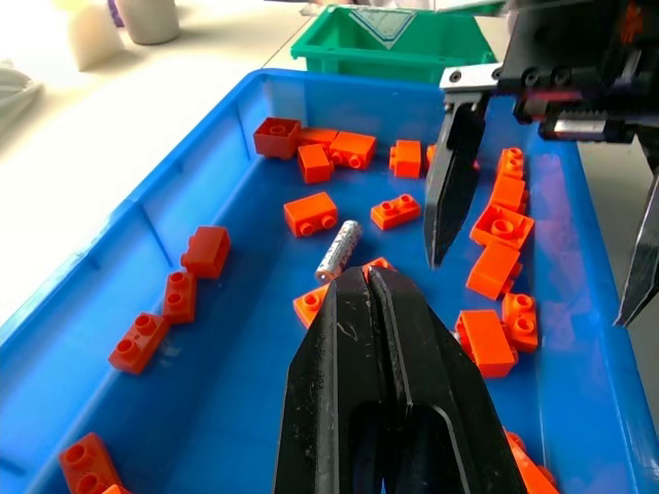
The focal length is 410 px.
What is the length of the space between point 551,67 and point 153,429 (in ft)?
0.702

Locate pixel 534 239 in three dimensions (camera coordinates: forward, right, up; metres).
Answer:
(0.236, 0.121, 0.007)

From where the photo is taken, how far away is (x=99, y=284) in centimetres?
18.7

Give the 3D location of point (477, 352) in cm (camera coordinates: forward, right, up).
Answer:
(18.2, 6.7, -4.5)

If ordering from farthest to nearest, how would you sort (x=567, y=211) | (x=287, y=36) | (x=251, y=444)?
(x=287, y=36) > (x=567, y=211) > (x=251, y=444)

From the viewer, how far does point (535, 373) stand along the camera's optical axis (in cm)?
18.7

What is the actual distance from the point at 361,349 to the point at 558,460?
5.43 inches

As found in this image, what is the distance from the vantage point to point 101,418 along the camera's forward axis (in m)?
0.185

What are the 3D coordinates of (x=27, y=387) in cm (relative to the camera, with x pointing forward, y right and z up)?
(15.9, -11.9, -5.4)

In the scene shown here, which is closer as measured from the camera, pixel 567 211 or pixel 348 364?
pixel 348 364

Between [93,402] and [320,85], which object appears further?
[320,85]

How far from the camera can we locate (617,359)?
0.137 m

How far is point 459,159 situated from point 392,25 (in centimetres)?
27.3

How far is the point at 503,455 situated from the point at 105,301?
0.188 m

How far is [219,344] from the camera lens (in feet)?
0.690

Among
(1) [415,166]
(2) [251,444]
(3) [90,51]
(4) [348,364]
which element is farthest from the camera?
(3) [90,51]

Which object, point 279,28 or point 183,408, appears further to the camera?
point 279,28

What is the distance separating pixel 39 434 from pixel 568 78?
0.791ft

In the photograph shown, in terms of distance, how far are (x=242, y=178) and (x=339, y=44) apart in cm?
19.3

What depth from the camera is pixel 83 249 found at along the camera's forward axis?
0.181 meters

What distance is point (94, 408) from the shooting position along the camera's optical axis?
18.7 centimetres

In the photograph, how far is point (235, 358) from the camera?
0.204 m

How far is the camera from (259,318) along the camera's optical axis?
0.722 ft
